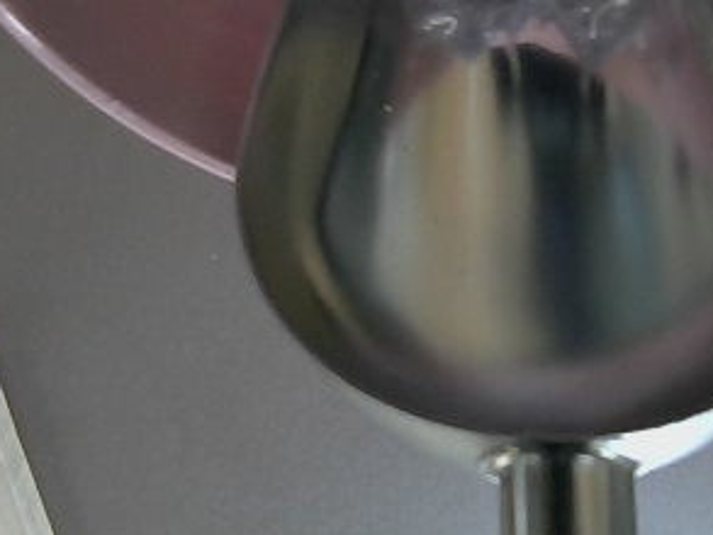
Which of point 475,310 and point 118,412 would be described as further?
point 118,412

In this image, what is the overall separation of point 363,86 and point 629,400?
58 mm

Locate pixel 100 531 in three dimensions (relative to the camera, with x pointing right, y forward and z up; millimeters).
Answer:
(-88, 405, -92)

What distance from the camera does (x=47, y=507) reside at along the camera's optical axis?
0.398 m

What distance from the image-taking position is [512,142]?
0.476ft

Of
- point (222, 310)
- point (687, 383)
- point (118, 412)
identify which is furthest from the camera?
point (118, 412)

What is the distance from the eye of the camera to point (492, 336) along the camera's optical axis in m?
0.138

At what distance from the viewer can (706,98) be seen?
0.481ft

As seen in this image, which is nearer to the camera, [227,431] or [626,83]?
[626,83]

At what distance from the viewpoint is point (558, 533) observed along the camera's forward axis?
0.121 metres

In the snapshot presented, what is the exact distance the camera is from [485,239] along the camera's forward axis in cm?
14.2

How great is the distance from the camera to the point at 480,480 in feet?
1.298

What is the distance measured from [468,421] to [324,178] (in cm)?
4.0

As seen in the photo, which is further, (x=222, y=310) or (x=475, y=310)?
(x=222, y=310)

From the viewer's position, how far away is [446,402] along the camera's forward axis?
0.137m

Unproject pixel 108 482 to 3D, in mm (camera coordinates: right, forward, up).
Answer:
(-83, 392, -73)

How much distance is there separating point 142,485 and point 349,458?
2.77 inches

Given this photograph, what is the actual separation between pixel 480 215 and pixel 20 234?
0.221 m

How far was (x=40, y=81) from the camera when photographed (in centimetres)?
30.7

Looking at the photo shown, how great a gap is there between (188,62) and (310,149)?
0.276 ft

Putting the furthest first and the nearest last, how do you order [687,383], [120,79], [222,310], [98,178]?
1. [222,310]
2. [98,178]
3. [120,79]
4. [687,383]

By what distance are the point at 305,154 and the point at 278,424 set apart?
23.3 centimetres

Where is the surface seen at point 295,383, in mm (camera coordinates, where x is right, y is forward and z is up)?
(-19, 368, -37)
